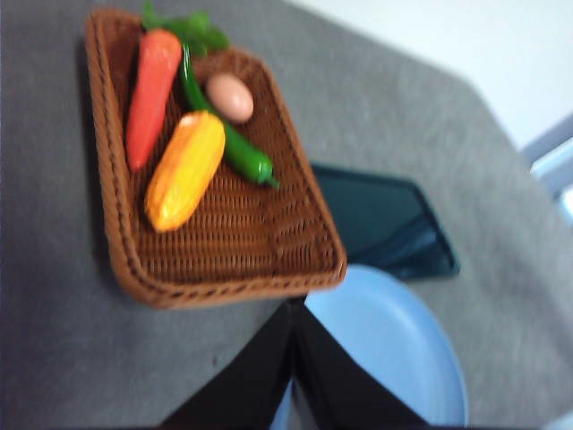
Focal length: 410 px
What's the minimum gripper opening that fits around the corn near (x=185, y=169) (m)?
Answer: Maybe 0.045 meters.
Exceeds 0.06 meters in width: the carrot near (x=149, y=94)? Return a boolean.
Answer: False
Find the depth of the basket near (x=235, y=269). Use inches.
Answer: Around 14.3 inches.
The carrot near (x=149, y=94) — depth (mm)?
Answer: It's roughly 365 millimeters from the lens.
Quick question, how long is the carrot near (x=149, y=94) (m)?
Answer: Looks like 0.131 meters.
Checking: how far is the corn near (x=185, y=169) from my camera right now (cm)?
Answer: I'd estimate 33.1 centimeters.
